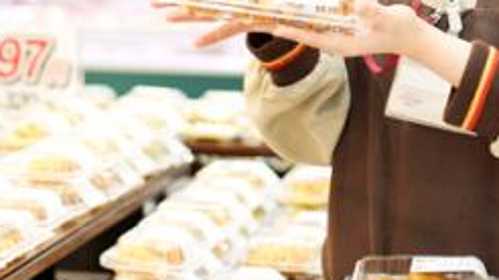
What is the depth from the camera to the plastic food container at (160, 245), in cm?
358.0
